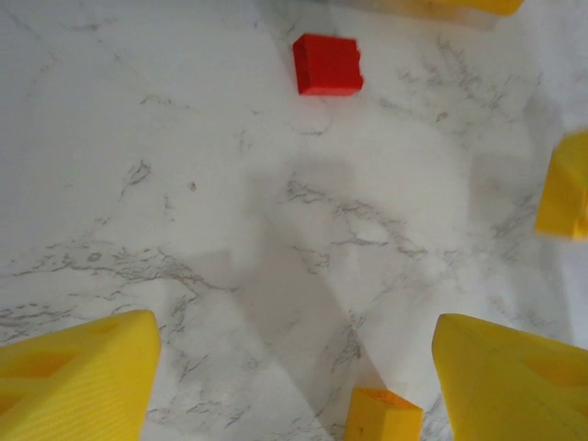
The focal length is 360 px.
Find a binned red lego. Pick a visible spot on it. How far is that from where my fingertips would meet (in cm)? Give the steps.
Where the fingertips would meet: pixel (296, 331), depth: about 9.5 cm
Binned red lego: pixel (325, 60), depth: about 21.1 cm
Forward = object depth - fingertip depth = 21.1 - 9.5 = 11.6 cm
Right of the fingertips: about 1.8 cm
Down from the fingertips: about -12.3 cm
Distance = sqrt(forward^2 + right^2 + down^2) = sqrt(11.6^2 + 1.8^2 + (-12.3)^2) = 17.0 cm
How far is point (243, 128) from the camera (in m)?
0.20
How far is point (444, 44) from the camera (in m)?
0.28
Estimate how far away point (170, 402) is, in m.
0.18
